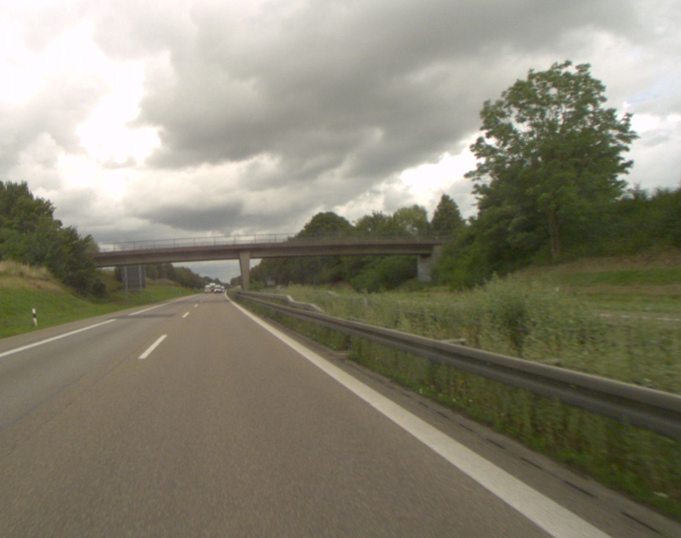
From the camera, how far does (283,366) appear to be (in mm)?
10865

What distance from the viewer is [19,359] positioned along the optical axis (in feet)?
38.6

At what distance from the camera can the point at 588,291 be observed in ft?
104

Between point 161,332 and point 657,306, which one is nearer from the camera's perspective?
point 161,332

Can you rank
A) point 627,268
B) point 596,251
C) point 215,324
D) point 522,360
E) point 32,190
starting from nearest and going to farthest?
point 522,360 < point 215,324 < point 627,268 < point 596,251 < point 32,190

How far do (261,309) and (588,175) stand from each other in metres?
24.5

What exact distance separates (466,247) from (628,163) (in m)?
21.5

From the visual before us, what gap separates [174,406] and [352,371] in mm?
4297

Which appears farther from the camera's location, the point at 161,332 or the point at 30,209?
the point at 30,209

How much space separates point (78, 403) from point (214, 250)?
54.5m

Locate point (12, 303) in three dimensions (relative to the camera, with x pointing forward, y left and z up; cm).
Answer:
(2668, 1888, -193)

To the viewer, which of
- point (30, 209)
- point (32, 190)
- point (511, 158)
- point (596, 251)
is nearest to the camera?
point (596, 251)

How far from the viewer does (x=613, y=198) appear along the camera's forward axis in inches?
1342

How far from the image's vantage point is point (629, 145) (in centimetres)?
3572

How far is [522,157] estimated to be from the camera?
36533 millimetres

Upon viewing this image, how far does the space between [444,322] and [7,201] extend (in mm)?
52033

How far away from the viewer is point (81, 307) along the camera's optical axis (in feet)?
127

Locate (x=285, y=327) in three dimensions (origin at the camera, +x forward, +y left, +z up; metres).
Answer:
(20.65, 2.34, -2.30)

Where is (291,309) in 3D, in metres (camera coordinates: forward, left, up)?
(20.29, 2.10, -1.55)

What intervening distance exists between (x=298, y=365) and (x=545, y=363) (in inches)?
177

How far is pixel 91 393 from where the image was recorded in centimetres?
780

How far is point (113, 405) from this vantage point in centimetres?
702
